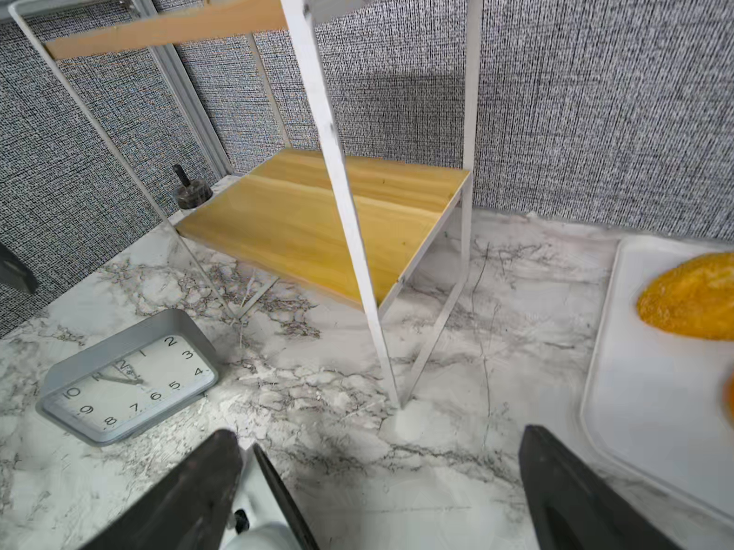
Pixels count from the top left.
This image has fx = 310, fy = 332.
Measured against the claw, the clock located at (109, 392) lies left.
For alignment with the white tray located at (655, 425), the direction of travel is right.
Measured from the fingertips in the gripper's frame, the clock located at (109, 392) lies 302 mm left, 180 mm down and 189 mm forward.
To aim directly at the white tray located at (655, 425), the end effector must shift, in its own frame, down.
